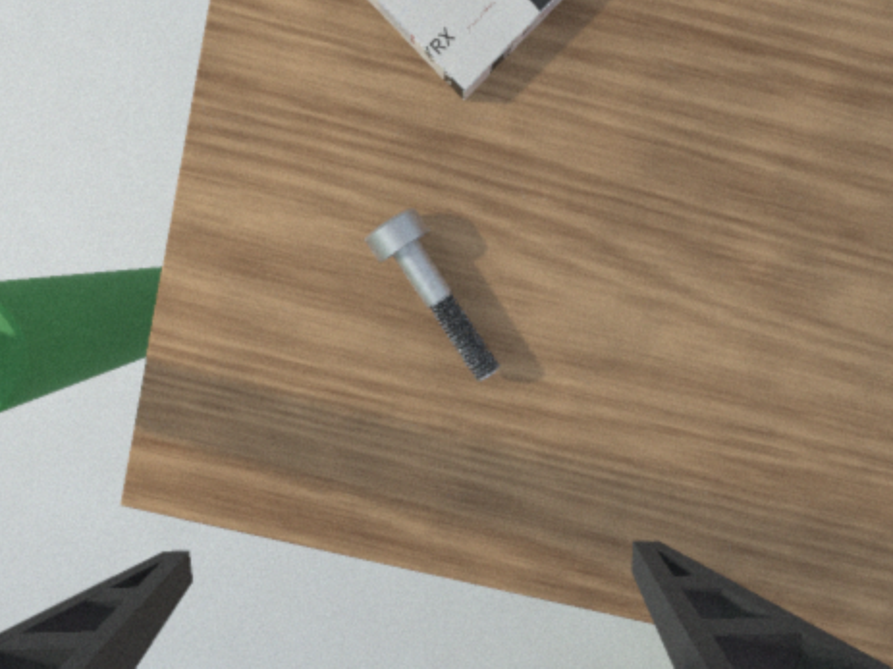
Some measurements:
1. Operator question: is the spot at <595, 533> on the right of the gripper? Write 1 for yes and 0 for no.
1
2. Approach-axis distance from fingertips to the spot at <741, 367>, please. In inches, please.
About 11.6 in.
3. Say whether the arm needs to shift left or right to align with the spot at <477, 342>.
That's right.
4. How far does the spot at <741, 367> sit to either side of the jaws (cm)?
Maybe 20.4 cm right.
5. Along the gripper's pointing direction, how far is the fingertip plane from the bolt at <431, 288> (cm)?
Still 26.6 cm.
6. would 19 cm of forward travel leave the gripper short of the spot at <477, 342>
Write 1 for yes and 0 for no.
1
